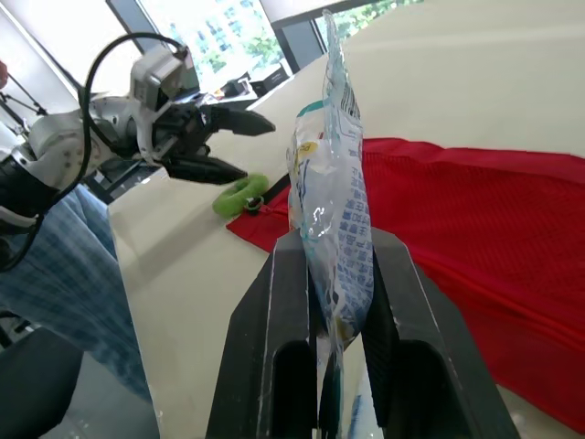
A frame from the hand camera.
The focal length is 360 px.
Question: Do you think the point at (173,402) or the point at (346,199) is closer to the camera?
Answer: the point at (346,199)

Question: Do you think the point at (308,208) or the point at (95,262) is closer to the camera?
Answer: the point at (308,208)

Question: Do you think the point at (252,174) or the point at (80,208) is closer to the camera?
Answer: the point at (252,174)

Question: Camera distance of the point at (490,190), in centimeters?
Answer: 26.3 cm

